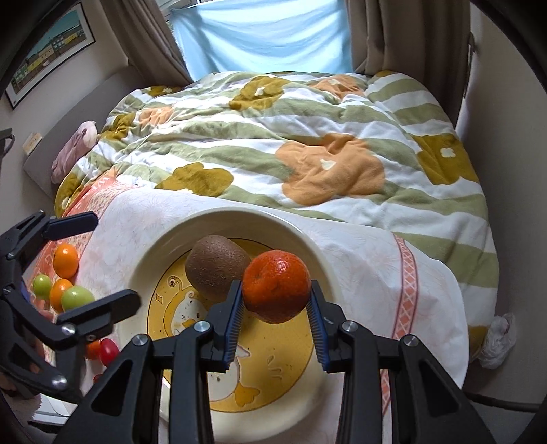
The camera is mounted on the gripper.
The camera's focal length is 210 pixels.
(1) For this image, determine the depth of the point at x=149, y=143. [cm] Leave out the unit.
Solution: 74.2
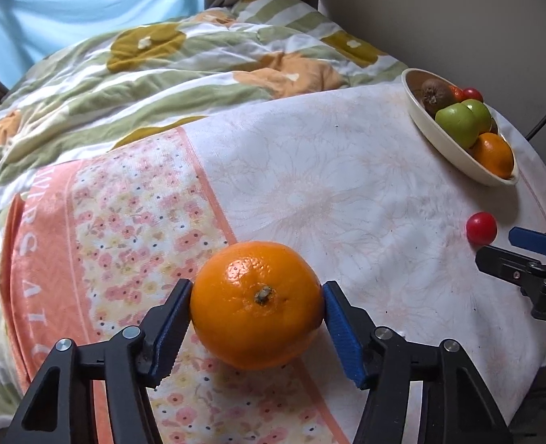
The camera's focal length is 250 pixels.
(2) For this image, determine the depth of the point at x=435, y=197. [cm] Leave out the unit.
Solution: 18.7
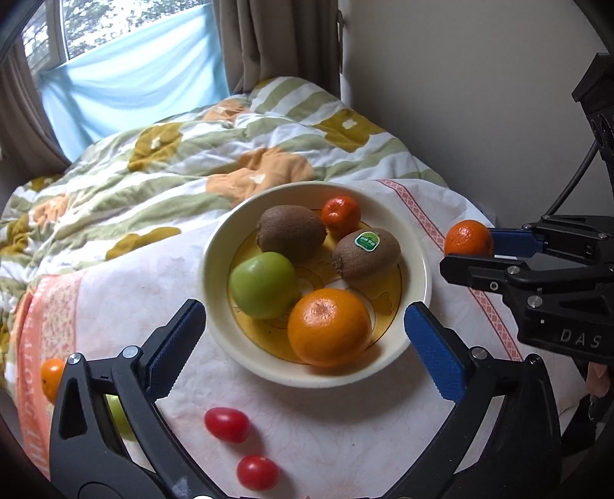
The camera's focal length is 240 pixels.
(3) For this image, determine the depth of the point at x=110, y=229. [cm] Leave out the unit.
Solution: 51.0
